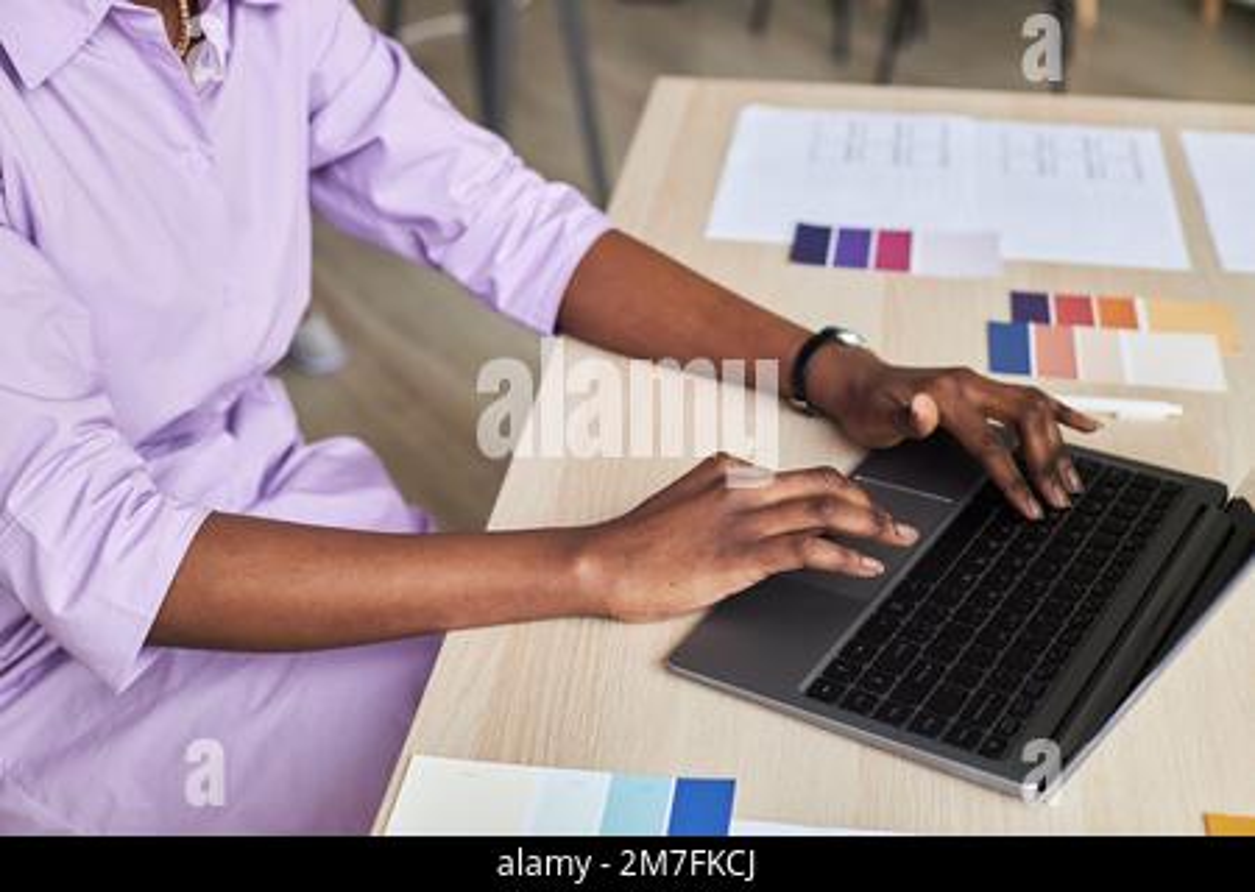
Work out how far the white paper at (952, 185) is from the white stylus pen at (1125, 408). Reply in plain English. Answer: The distance separating the white paper at (952, 185) and the white stylus pen at (1125, 408) is roughly 0.39 m.
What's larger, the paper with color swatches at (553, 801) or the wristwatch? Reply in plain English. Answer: Of the two objects, the paper with color swatches at (553, 801) and the wristwatch, the larger is the paper with color swatches.
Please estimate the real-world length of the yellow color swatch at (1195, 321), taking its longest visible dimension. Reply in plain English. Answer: End to end, the yellow color swatch at (1195, 321) spans about 0.08 m.
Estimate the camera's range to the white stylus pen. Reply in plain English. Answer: Measured from the camera, the white stylus pen is 1.94 m away.
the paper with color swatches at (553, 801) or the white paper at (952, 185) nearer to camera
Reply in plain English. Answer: Weighing the paper with color swatches at (553, 801) against the white paper at (952, 185) for camera distance, the nearer is the paper with color swatches.
